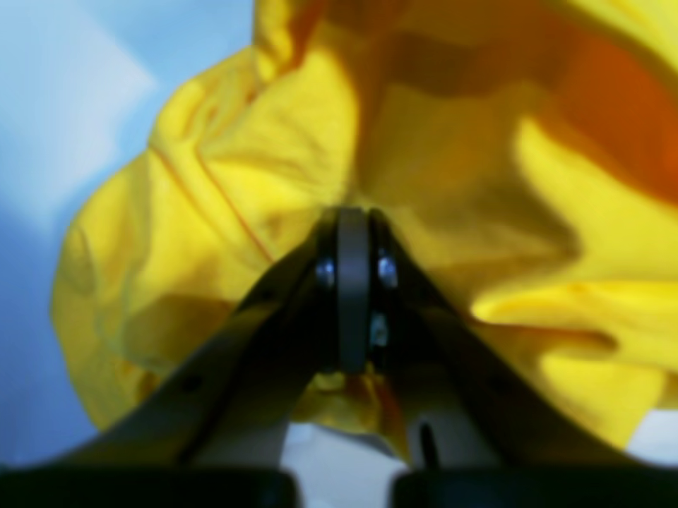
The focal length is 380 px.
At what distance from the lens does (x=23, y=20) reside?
0.126 m

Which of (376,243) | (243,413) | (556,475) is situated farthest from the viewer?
(376,243)

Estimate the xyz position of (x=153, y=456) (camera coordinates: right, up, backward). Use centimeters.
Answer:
(-2.4, -2.7, -5.0)

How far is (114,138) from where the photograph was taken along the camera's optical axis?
127mm

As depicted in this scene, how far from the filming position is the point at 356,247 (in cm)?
9.8

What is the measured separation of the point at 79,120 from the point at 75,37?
0.087 ft

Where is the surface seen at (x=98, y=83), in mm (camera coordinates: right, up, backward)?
(-78, 55, -126)

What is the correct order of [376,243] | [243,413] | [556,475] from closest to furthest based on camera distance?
[556,475] < [243,413] < [376,243]

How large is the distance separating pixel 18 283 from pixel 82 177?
0.042m

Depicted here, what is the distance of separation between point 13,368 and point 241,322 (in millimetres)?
108

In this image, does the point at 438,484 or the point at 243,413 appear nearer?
the point at 438,484

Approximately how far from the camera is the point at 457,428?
0.063 metres

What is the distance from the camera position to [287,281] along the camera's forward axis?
3.56 inches

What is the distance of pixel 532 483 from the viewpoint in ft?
0.126

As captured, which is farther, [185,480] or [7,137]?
[7,137]

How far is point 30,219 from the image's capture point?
0.128 metres

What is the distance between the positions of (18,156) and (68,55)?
0.121ft

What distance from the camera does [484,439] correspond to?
0.176ft

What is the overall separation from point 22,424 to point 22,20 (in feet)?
0.441

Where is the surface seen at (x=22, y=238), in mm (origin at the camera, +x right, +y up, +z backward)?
(-105, 5, -129)

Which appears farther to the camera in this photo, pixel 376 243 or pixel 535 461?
pixel 376 243

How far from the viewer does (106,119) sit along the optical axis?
0.415 ft

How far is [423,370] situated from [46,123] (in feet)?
0.459
